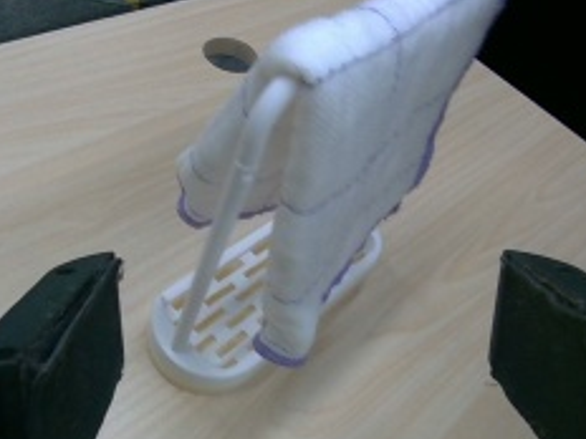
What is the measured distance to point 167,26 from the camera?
0.479 metres

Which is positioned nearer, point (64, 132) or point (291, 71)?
point (291, 71)

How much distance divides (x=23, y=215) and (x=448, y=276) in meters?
0.281

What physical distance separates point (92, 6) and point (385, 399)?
1525 millimetres

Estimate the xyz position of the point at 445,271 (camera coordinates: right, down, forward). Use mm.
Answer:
(107, 37, 392)

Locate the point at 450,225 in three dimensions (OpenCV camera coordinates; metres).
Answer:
(0.120, 0.005, 0.424)

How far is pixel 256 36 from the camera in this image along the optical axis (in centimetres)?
50.7

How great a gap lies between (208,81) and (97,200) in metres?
0.155

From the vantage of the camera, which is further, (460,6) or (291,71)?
(460,6)

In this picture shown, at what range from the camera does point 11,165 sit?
0.339 metres

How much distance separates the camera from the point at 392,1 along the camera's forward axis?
177 mm

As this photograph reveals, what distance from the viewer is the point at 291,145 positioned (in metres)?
0.169

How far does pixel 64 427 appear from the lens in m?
0.070

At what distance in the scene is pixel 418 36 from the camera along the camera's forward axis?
0.180 m

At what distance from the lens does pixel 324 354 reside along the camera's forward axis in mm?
321

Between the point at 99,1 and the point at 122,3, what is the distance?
6.2cm

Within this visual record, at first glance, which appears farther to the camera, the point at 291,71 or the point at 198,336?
the point at 198,336
